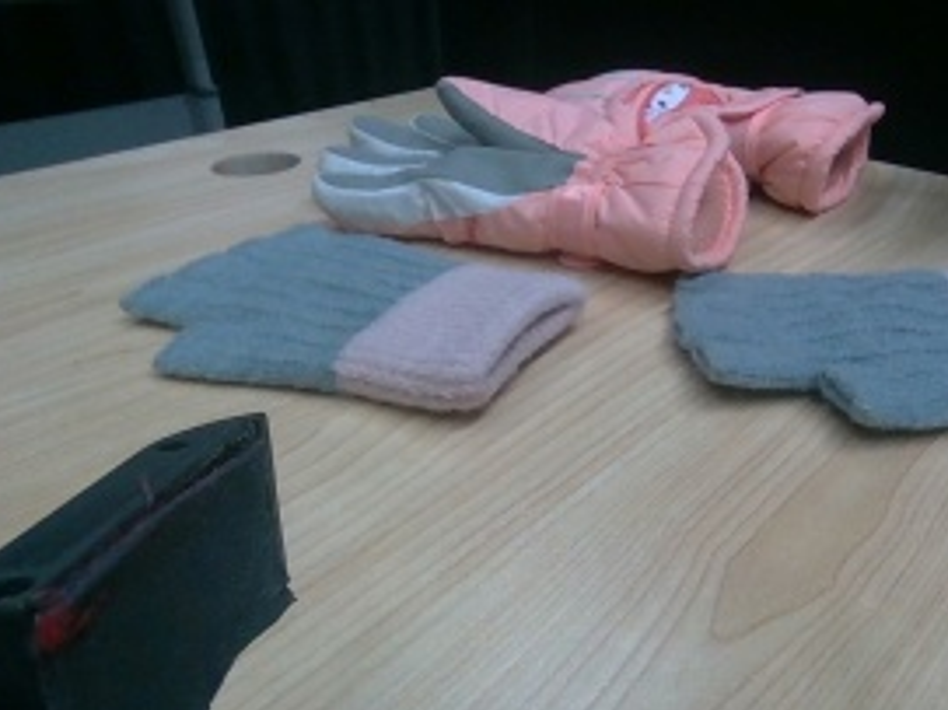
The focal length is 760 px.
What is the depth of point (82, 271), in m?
0.318
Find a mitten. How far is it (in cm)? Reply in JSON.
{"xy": [320, 309], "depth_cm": 26.8}
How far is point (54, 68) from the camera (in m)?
1.325
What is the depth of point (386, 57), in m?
1.758
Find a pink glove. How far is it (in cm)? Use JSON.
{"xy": [799, 131], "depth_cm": 35.5}
